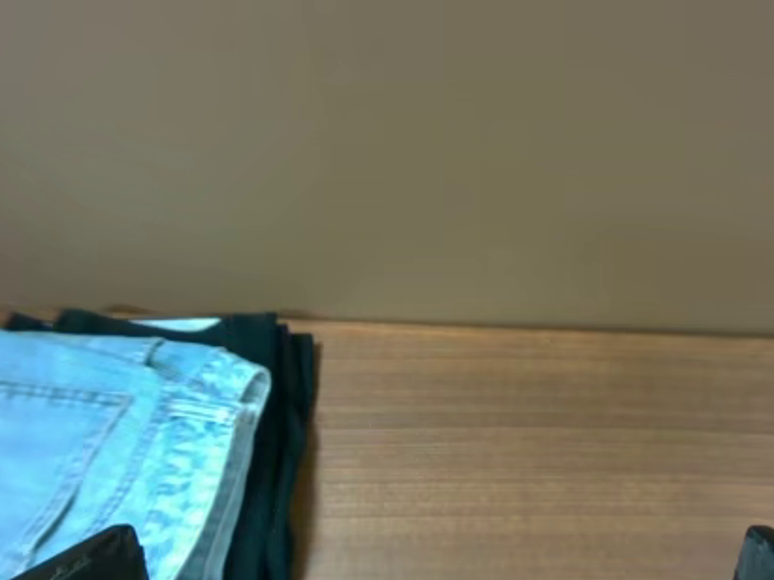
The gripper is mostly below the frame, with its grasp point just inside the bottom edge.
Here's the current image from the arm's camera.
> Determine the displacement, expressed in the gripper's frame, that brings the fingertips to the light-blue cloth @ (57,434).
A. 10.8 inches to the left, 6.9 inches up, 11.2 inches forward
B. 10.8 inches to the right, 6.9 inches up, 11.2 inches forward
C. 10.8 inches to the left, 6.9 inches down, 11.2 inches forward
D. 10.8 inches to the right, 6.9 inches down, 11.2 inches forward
C
